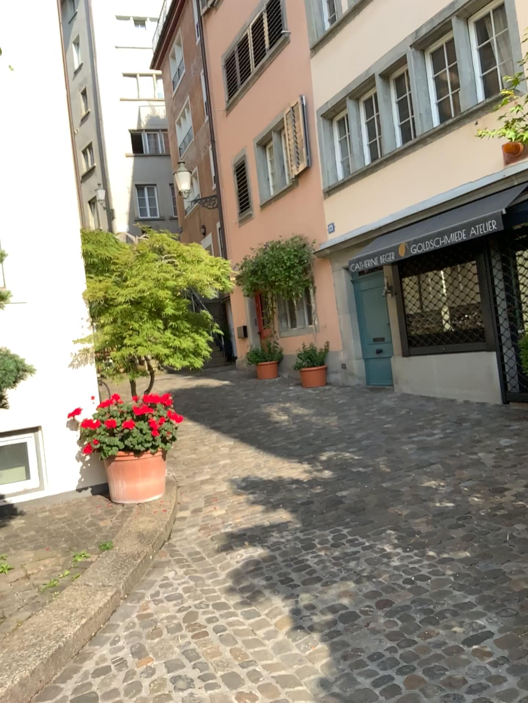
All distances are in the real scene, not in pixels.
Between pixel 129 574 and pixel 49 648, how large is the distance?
87cm

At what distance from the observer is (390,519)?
12.9 feet

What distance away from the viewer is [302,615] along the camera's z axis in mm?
2840

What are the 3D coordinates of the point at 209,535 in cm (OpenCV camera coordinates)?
(-38, 127, 401)

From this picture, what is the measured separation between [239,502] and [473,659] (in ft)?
8.29

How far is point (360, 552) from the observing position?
3.49 metres

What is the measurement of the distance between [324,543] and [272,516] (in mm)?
673

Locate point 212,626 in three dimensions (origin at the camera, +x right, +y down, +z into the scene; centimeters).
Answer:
(-25, 132, 282)

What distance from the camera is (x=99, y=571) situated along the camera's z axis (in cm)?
342

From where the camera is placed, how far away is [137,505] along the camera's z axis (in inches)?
188

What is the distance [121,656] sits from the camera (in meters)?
2.62

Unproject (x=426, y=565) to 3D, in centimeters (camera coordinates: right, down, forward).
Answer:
(88, 118, 321)

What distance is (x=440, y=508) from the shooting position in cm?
403

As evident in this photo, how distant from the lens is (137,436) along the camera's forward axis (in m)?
4.69

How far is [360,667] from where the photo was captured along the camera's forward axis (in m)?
2.39
